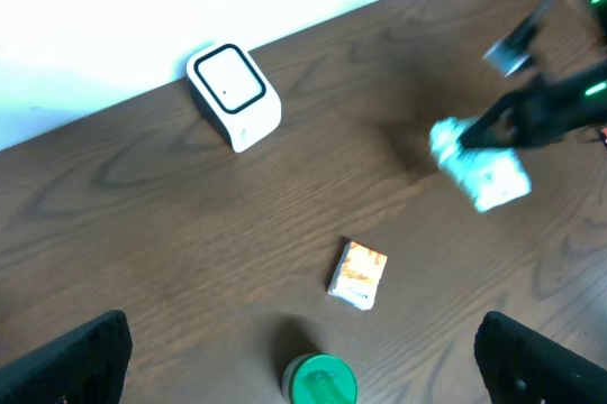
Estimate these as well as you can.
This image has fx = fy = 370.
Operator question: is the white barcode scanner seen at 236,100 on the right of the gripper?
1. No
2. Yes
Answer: 1.
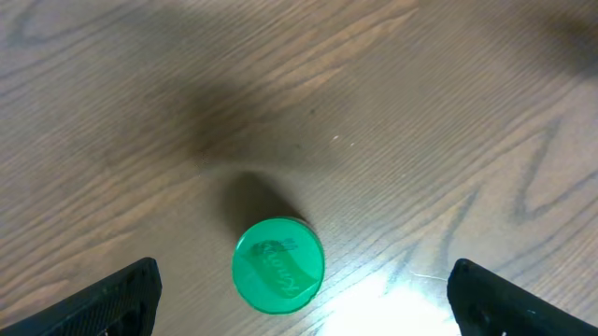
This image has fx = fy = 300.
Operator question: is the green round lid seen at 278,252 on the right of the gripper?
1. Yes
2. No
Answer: 2.
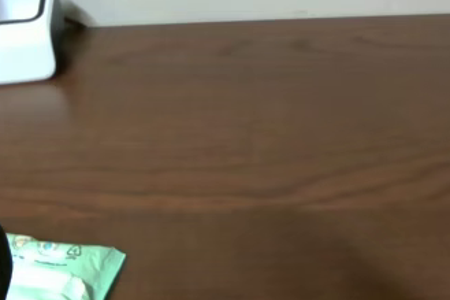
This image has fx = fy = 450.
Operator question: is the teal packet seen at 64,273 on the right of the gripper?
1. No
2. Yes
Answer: 1.
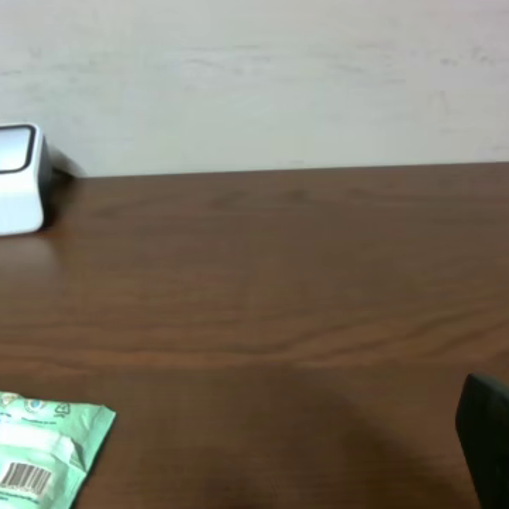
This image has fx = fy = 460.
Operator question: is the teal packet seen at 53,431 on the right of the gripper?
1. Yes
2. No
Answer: 2.
